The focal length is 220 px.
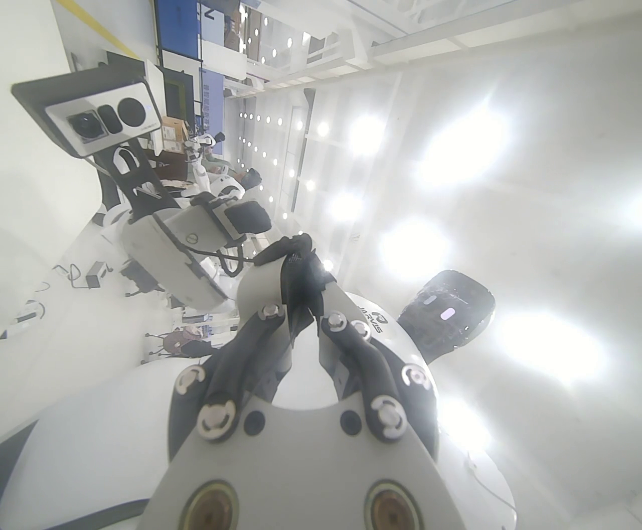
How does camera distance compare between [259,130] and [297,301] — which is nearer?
[297,301]

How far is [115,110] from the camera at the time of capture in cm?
14.9

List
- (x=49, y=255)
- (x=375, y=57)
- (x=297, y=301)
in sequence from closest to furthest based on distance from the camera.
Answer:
(x=297, y=301) < (x=49, y=255) < (x=375, y=57)

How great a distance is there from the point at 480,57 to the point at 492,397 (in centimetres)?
462.7

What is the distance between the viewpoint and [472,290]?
1.820ft

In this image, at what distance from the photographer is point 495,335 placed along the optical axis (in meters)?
2.960

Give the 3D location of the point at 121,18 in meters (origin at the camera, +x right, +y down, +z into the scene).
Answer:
(-2.304, -3.004, 2.740)

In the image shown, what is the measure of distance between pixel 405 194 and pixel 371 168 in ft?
3.163

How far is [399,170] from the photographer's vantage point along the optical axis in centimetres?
408.1

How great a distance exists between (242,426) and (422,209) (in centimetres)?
432.9

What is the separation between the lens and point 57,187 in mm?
412

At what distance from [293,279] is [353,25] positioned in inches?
238.09

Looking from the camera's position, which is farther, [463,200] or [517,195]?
[463,200]

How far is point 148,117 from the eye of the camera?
16.5 cm

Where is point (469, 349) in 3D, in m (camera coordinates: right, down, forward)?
(2.310, 1.229, 3.206)

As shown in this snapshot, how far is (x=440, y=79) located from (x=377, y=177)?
165.7 centimetres

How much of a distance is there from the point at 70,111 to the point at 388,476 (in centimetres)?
22.7

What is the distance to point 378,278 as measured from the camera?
455.9cm

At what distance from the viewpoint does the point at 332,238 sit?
5.430 metres

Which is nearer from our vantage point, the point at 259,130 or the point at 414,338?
the point at 414,338

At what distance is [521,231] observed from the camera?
276.3 cm

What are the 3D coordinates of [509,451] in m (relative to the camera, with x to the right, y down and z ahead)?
(2.582, 2.426, 2.874)

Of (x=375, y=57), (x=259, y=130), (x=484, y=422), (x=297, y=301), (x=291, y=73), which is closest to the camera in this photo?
(x=297, y=301)
